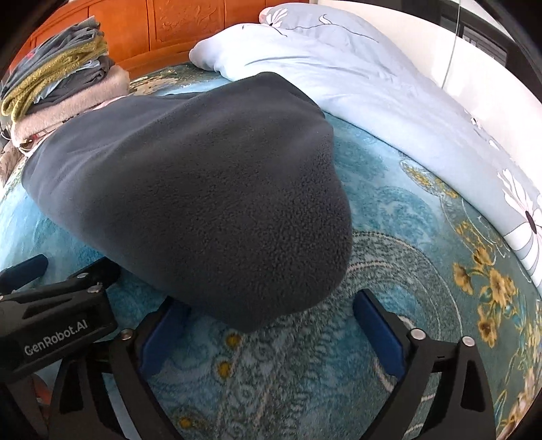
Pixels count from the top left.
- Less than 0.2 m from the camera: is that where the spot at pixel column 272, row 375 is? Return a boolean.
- True
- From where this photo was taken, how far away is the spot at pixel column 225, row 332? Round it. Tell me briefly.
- Depth: 0.11 m.
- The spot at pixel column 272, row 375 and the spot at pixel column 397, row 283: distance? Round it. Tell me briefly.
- Just about 0.10 m.
